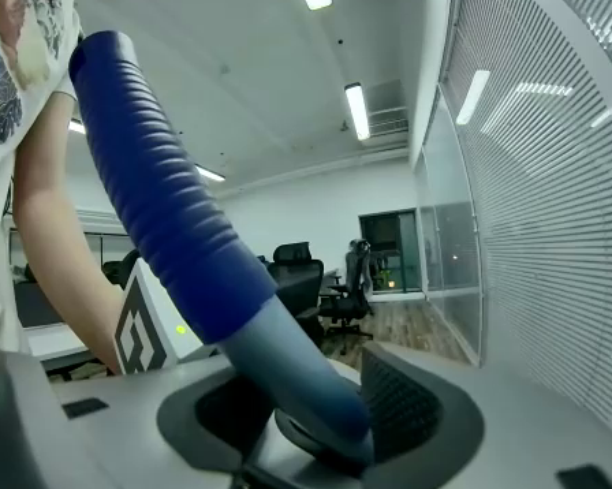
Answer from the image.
Prompt: Measure the point at (250, 152) to the point at (310, 146), straight line. In meters, please.
Response: 1.34 metres

Prompt: For the point at (364, 313) and the point at (398, 253), which is farther from the camera?
Response: The point at (398, 253)

Prompt: Compute the depth of the point at (261, 53) in camera coordinates. In meters, please.
Response: 2.08 metres

